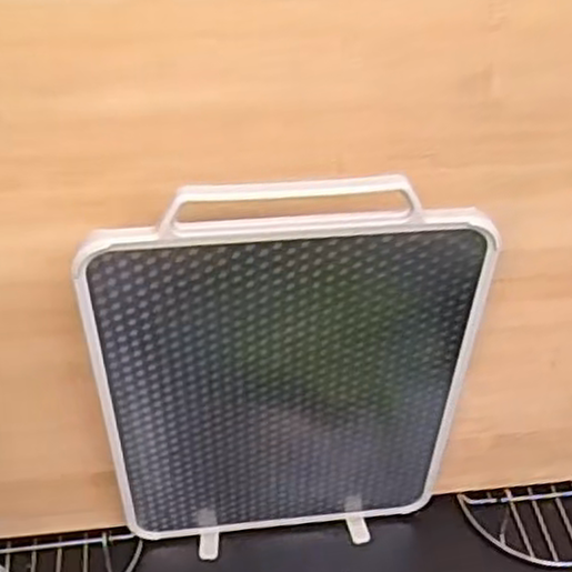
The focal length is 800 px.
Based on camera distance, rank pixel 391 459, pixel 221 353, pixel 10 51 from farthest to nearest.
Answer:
pixel 391 459, pixel 221 353, pixel 10 51

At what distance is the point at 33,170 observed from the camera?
0.569 meters

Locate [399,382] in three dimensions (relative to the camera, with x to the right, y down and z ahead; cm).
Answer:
(9.1, 7.7, 63.4)

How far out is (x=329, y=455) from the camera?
69.3 cm

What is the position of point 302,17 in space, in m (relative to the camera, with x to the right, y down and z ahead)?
(0.011, -0.177, 0.549)

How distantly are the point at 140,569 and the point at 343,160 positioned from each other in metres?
0.413

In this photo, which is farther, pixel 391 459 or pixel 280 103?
pixel 391 459

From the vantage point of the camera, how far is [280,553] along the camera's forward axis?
73.3 cm

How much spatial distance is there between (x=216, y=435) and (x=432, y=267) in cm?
23.4

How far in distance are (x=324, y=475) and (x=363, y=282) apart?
23.4 centimetres

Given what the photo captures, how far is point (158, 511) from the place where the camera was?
0.710m

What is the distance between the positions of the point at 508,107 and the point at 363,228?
158 mm

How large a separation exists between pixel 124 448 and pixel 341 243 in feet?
0.838

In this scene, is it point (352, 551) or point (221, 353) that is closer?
point (221, 353)

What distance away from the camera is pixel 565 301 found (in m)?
0.688

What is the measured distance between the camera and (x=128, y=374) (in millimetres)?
588

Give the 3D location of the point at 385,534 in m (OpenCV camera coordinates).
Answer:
(0.099, 0.245, 0.768)

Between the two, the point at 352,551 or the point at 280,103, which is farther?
the point at 352,551

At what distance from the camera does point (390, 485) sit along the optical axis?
0.736 metres

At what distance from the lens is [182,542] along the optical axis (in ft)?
2.425

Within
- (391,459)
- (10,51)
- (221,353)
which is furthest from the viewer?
(391,459)

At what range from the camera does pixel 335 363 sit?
1.994 feet

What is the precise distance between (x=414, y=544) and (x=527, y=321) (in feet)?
0.807
